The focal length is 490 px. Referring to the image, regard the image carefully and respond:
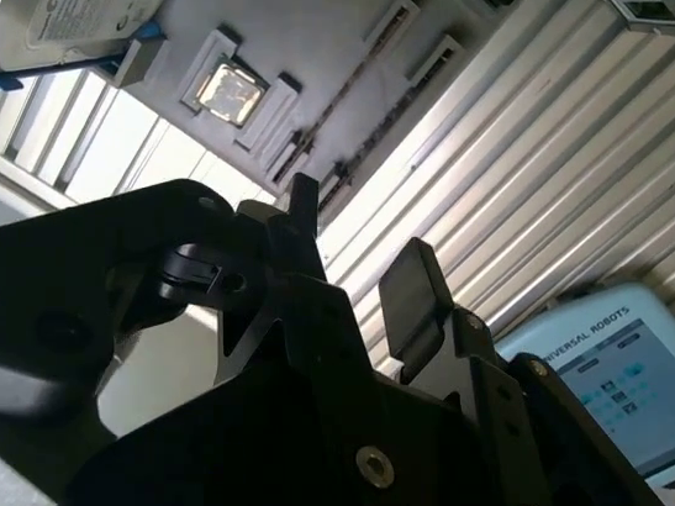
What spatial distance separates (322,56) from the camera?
12.20 inches

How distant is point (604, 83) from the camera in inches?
12.45

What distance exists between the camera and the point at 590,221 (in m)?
0.363

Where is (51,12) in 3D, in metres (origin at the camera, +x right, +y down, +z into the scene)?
(-0.120, -0.101, 0.202)

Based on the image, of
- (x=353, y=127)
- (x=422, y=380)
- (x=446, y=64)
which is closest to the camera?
(x=422, y=380)

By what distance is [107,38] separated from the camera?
26.3cm

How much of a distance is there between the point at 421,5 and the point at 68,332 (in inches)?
11.48

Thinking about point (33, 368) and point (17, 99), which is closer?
point (33, 368)

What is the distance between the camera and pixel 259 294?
0.105 metres

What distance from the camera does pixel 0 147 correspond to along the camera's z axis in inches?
14.10

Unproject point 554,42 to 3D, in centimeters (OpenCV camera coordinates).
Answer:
(13.9, -13.5, 30.6)

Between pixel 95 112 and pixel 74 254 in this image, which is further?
pixel 95 112

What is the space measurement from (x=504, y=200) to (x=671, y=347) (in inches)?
6.90

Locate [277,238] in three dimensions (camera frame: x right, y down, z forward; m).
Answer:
(-0.014, -0.003, 0.111)

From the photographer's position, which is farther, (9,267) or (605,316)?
(605,316)

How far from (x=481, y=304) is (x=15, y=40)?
348 millimetres

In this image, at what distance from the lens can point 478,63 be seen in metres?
0.315

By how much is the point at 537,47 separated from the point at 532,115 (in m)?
0.044

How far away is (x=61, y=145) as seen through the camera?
1.162ft

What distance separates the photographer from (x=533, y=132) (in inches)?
13.16

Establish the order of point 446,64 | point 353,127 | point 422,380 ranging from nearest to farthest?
1. point 422,380
2. point 446,64
3. point 353,127

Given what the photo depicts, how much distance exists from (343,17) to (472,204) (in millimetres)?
158

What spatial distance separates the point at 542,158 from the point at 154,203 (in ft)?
1.015
